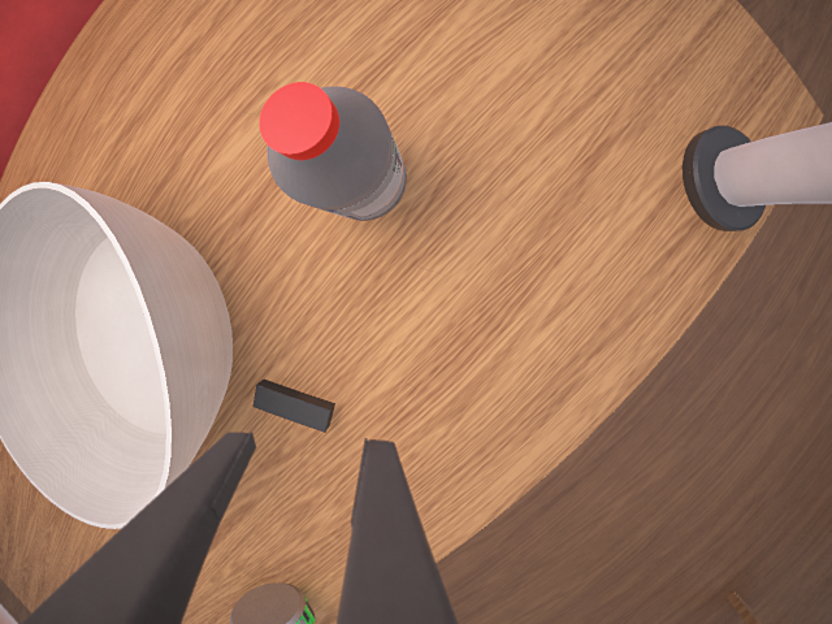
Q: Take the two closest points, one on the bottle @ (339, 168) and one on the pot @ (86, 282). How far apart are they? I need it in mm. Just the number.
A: 90
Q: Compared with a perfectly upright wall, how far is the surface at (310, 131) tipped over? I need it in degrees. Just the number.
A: 90
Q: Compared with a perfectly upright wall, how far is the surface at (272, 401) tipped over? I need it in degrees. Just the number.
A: 90
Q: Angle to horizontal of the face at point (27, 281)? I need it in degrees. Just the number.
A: 79
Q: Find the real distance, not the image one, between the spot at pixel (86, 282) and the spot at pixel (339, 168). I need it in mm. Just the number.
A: 328
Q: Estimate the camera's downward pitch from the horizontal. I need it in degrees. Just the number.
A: 81
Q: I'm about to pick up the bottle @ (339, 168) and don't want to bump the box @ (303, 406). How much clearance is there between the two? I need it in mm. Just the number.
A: 142
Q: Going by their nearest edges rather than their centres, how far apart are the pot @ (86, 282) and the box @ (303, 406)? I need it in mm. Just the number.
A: 24
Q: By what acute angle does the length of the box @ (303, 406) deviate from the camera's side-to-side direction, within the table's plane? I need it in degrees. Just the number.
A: 16
